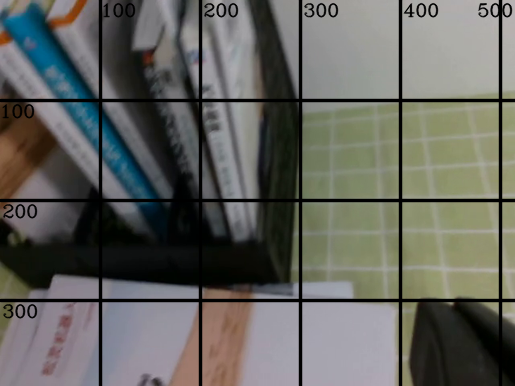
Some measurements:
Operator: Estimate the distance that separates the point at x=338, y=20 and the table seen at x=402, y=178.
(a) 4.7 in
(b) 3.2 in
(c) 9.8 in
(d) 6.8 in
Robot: d
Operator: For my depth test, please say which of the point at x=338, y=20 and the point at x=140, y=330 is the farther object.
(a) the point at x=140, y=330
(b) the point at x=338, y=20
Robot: b
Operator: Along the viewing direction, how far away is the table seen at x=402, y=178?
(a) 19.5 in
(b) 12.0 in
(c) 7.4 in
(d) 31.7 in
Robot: a
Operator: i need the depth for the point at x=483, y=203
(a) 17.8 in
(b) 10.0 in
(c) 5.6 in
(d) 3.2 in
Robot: a
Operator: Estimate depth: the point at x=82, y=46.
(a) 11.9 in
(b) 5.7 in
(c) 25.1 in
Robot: a
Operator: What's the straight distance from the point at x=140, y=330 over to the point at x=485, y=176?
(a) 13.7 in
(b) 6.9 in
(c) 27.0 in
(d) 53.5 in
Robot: a
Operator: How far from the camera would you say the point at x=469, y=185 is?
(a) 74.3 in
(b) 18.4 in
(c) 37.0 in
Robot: b
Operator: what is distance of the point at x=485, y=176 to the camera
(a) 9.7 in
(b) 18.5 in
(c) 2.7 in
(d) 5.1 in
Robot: b
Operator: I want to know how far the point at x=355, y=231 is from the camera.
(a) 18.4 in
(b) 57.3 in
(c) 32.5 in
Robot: a
